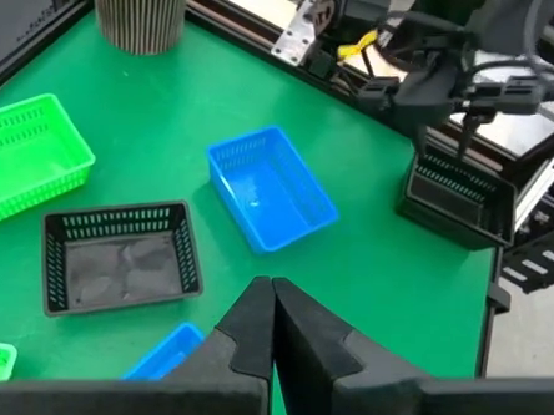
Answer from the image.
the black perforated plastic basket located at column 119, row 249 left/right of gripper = left
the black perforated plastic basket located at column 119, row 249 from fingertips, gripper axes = left by 14.5 cm; down by 13.5 cm; forward by 33.4 cm
